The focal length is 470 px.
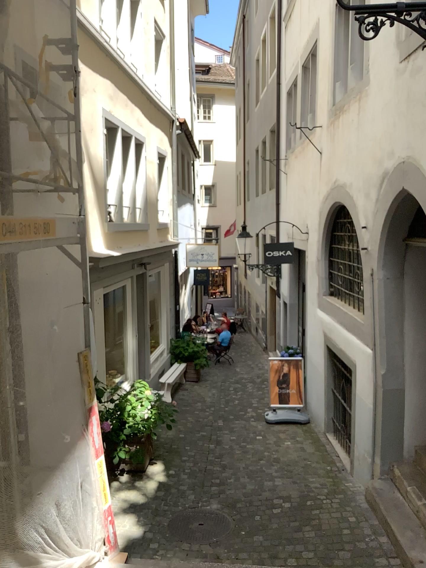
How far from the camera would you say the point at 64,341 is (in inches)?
134

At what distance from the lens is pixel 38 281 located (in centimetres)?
286

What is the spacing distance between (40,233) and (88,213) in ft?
3.56

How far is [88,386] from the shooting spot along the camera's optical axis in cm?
404

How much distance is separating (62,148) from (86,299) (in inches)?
51.9

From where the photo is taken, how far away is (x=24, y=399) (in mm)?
2623

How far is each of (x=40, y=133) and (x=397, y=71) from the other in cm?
319

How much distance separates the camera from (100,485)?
13.6 feet

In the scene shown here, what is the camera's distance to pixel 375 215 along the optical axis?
4766 mm

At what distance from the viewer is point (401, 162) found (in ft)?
14.1

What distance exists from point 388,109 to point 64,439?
4.05m

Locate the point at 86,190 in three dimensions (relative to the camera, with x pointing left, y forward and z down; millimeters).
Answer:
(1053, 3887, -757)

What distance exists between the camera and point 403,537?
4.24 m

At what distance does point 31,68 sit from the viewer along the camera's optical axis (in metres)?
2.80

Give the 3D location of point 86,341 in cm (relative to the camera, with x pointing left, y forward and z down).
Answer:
(109, 402, 51)

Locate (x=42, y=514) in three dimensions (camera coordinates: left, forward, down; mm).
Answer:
(1048, 2869, 1419)
